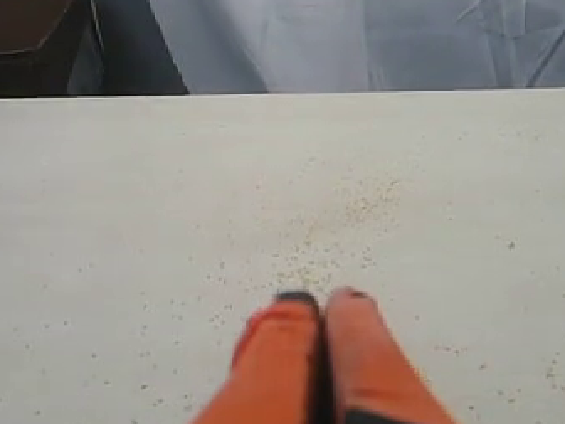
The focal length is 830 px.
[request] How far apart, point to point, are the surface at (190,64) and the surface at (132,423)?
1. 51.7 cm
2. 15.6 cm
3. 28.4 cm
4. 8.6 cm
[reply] 1. 51.7 cm
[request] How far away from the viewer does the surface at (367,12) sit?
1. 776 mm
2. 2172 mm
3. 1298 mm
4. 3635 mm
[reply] 1. 776 mm
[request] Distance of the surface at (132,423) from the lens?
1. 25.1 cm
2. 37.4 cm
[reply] 2. 37.4 cm
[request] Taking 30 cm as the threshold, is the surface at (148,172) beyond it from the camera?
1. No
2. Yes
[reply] 2. Yes
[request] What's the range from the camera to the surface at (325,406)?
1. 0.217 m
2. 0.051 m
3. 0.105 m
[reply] 3. 0.105 m
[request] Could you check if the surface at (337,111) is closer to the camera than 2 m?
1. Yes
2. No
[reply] 1. Yes
